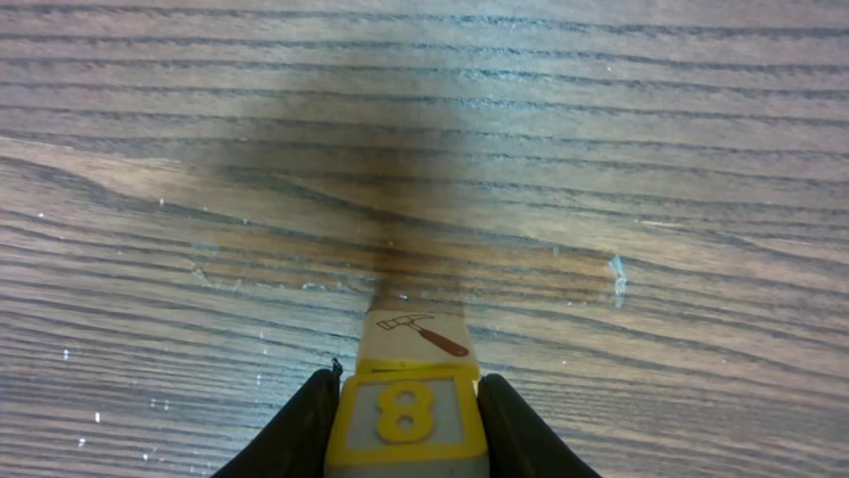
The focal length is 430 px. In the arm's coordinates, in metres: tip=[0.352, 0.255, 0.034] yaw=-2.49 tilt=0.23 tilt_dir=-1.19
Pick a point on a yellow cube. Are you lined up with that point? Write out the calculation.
Yellow cube: at (407, 425)
Going straight down, the gripper lands at: (419, 395)
Error right in the picture: about -0.004 m
Error up in the picture: about 0.005 m (measured parallel to the ground, though from here the point appears below the landing spot)
Picture right, in the arm's axes = (cos(yaw), sin(yaw)) = (cos(-2.49), sin(-2.49)) = (-0.795, -0.606)
Picture up, in the arm's axes = (-sin(yaw), cos(yaw)) = (0.606, -0.795)
Move = error right * picture right + error up * picture up = -0.004 * (-0.795, -0.606) + 0.005 * (0.606, -0.795) = (0.006, -0.002) m
New position = tip + move = (0.352, 0.255) + (0.006, -0.002) = (0.358, 0.253) m
Distance to move = sqrt(0.006^2 + (-0.002)^2) = 0.006 m
Lined up (within 0.02 m)? 0.006 < 0.02, so yes
